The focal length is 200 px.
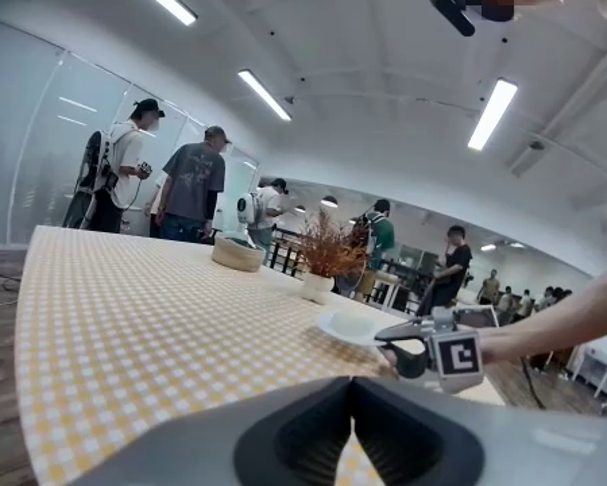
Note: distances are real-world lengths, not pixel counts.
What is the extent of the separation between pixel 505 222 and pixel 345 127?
11.778 ft

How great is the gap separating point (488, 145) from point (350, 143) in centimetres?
261.9

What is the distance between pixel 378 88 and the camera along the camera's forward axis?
287.2cm

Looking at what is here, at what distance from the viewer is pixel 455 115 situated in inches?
98.90

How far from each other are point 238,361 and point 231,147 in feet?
14.907

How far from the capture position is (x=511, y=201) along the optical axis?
246.4 cm

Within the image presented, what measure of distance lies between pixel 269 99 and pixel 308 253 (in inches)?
130.52

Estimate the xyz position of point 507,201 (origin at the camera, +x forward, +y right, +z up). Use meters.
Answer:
(2.498, 3.494, 0.891)

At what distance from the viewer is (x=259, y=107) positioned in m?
4.096

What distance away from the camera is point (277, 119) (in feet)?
14.814

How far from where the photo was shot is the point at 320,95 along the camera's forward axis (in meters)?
2.781

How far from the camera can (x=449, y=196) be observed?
2.982 m

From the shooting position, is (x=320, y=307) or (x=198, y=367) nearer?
(x=198, y=367)

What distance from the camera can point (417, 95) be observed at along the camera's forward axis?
8.521 feet

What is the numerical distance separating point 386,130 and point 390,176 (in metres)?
1.015

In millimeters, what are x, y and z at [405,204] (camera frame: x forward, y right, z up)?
(3362, 1794, 740)

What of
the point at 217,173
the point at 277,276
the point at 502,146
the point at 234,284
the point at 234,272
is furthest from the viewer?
the point at 502,146

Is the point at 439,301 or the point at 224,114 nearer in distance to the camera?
the point at 439,301

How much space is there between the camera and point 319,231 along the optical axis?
56.0 centimetres

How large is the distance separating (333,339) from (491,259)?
562.5cm

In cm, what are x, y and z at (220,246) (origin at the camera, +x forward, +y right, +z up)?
(72.7, -29.6, -0.8)

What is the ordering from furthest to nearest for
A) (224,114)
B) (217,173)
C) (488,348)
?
(224,114) > (217,173) > (488,348)
